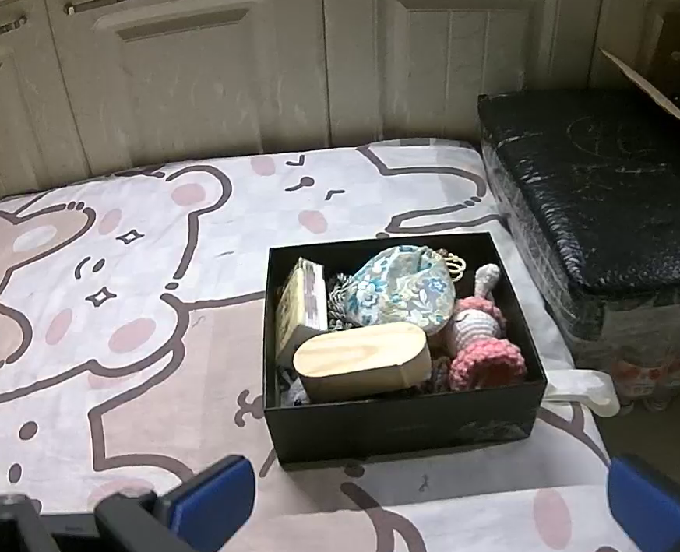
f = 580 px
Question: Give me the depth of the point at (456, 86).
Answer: Its depth is about 0.728 m.

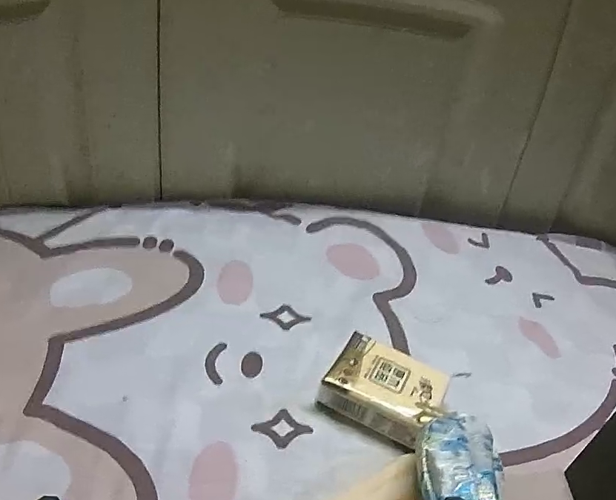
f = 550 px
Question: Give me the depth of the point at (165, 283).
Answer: Its depth is about 0.429 m.

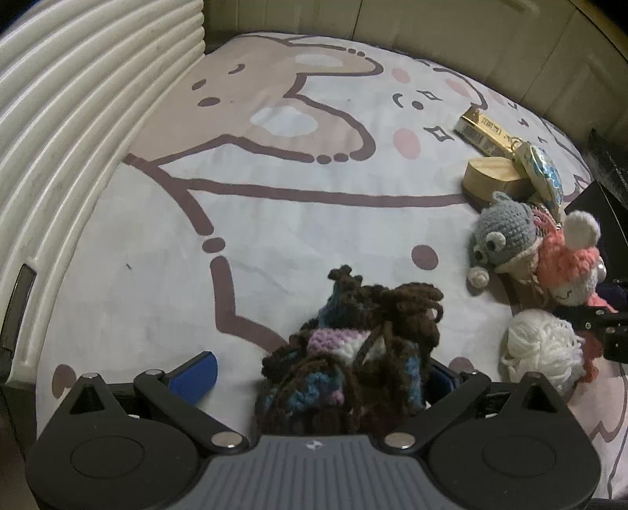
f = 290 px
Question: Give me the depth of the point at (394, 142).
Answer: Its depth is about 0.248 m.

